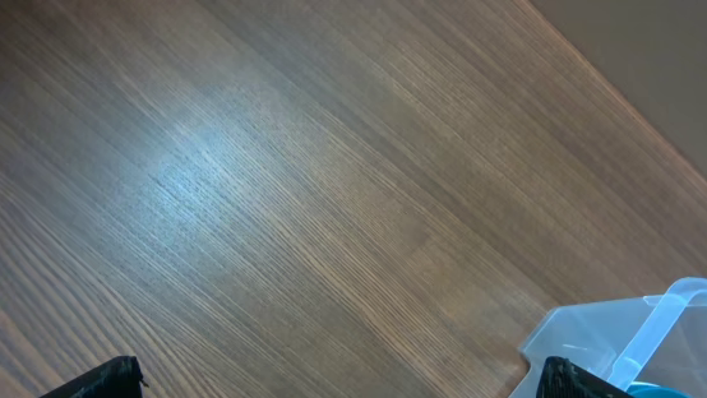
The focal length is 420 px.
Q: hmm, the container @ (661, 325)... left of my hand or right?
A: Right
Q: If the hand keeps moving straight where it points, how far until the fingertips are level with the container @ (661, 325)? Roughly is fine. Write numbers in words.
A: Five inches
